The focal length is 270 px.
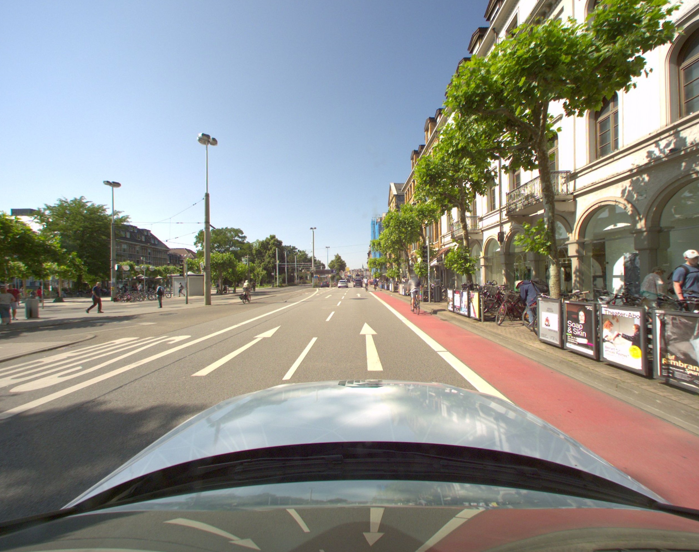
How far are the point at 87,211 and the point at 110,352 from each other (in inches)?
2017

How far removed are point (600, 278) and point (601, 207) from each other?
468 centimetres

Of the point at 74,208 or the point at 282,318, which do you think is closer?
the point at 282,318

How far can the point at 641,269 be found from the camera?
792 cm

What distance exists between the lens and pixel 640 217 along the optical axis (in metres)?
7.92

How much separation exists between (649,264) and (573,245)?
273cm

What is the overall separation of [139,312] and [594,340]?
20.1m

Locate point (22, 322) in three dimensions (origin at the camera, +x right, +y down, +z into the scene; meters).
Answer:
(-15.20, 2.16, 13.01)

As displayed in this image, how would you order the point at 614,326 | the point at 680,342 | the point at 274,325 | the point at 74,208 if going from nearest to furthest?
the point at 680,342 → the point at 614,326 → the point at 274,325 → the point at 74,208

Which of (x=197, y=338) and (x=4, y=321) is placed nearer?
(x=197, y=338)

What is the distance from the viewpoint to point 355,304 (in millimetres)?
16397

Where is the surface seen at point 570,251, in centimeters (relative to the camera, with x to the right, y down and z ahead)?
(875, -93, 1049)

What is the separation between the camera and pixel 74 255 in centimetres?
1407

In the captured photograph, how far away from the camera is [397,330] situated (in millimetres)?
8015

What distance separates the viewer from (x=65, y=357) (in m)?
6.29

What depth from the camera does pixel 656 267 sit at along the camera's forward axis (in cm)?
718

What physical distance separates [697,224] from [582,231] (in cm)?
278

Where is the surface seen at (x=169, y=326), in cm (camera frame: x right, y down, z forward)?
(-685, 191, 1050)

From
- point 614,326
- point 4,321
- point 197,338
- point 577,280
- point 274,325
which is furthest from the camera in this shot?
point 4,321

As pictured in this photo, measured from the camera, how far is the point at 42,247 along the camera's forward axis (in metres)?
12.7

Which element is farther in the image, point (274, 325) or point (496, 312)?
point (274, 325)

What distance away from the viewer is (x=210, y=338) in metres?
7.73

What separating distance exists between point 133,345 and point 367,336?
6.10 metres
